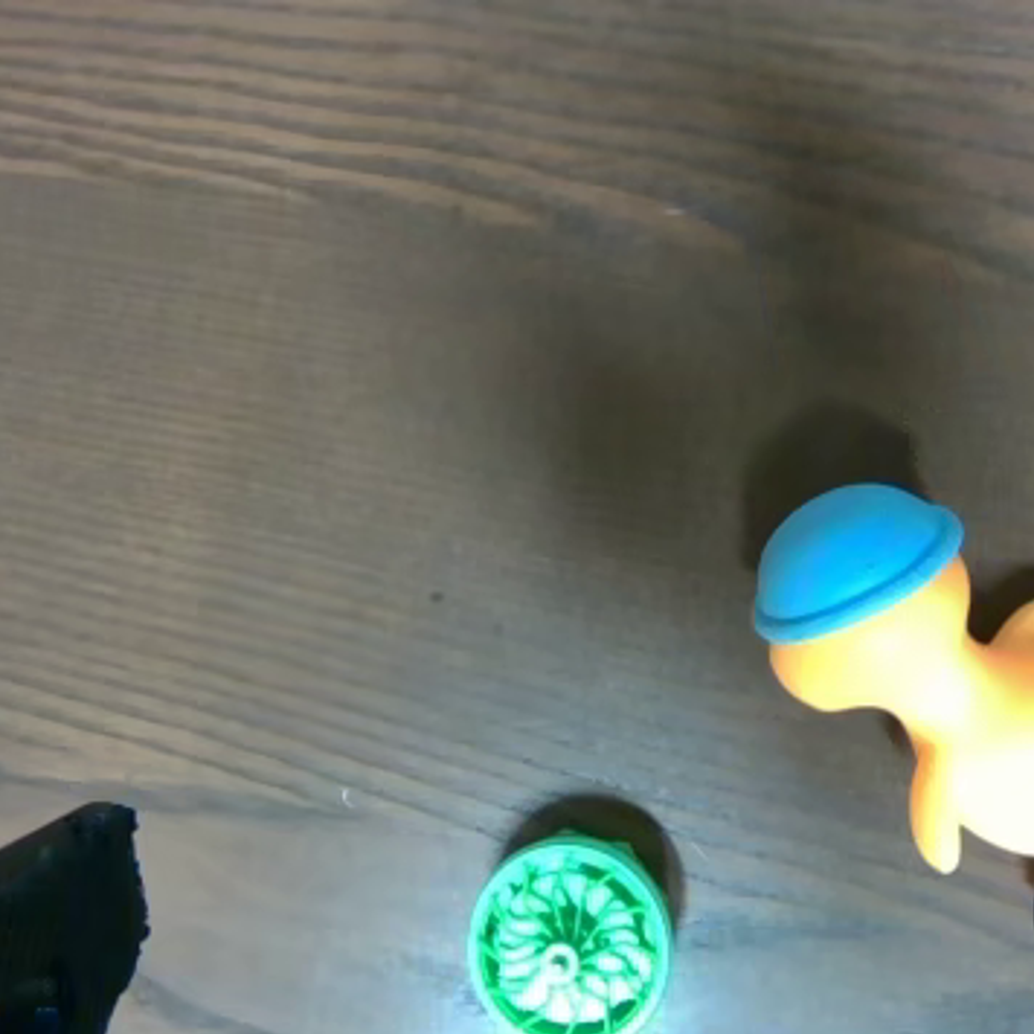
What length does the blue cap have? Report lengths in centimetres.
4.7 cm.
Camera distance of the blue cap? Report lengths in centimetres.
21.4 cm.
